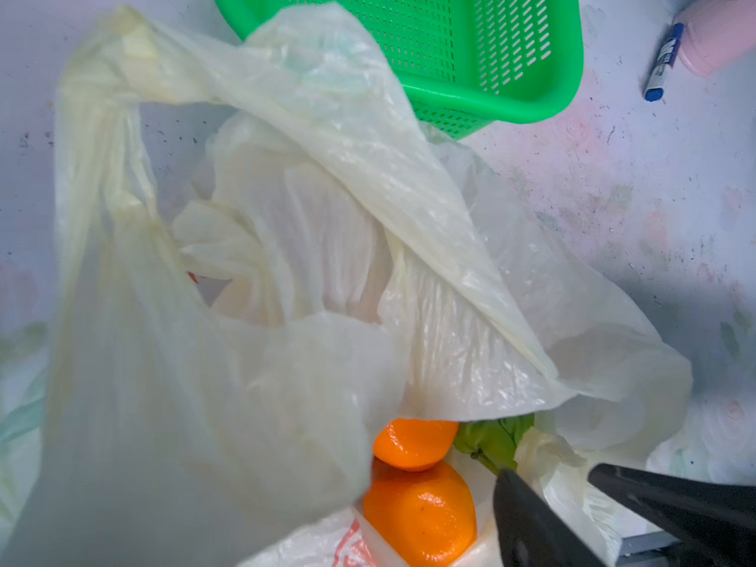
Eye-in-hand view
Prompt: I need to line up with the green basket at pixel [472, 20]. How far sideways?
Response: 11.5 cm right

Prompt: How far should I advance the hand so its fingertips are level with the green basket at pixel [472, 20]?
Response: 35.5 cm

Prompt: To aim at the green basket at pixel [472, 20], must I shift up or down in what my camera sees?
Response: up

